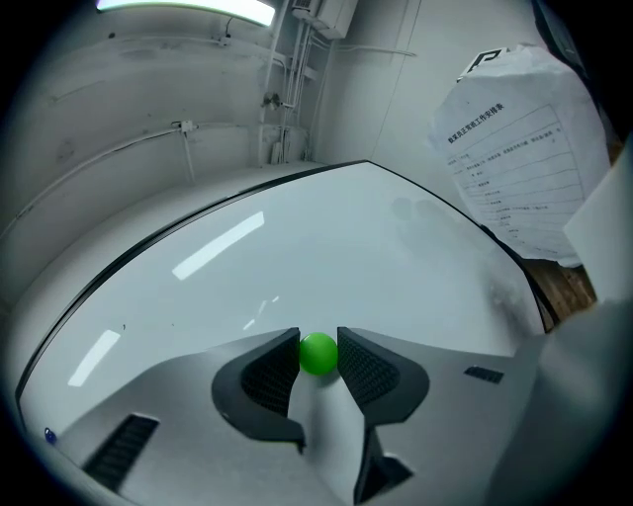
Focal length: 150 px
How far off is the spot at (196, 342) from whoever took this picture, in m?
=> about 0.084 m
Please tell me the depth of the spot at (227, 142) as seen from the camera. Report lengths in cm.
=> about 132.8 cm
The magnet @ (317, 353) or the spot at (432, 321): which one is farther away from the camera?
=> the spot at (432, 321)
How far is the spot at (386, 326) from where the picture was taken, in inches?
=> about 4.7 in
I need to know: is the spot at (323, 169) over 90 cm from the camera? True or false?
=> false
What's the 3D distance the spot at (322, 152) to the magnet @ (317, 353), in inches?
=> about 115.2 in
